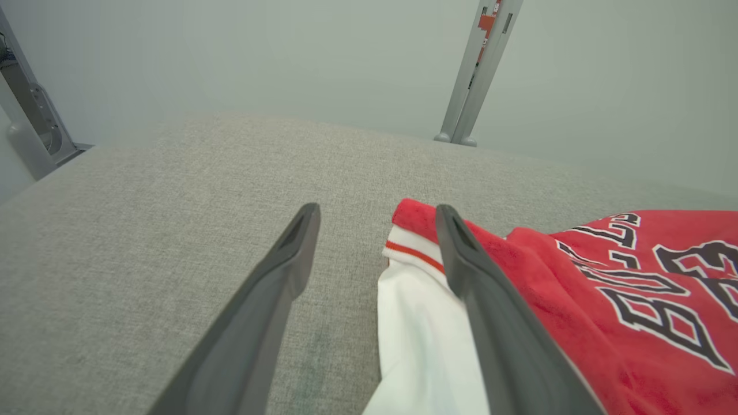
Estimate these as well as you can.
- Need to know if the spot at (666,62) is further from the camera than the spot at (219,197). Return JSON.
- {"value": true}
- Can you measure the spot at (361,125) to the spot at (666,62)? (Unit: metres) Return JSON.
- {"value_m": 0.648}
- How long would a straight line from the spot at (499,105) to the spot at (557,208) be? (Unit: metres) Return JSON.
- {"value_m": 0.440}
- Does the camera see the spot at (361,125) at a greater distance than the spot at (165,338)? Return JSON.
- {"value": true}
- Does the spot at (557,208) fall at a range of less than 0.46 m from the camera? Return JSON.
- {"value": true}
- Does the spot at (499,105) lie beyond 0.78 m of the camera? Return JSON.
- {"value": false}
